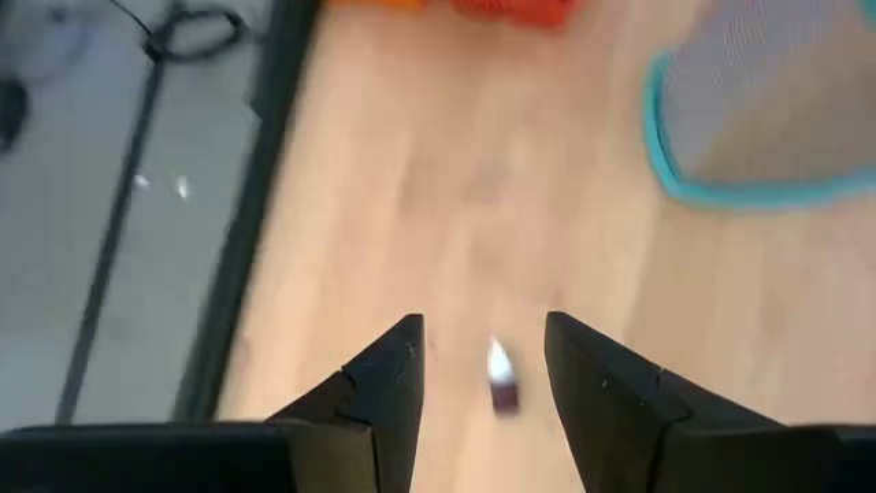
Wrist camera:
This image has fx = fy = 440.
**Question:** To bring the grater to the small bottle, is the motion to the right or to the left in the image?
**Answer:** left

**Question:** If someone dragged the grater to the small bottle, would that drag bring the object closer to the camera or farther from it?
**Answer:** farther

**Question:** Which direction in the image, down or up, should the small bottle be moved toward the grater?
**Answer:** up

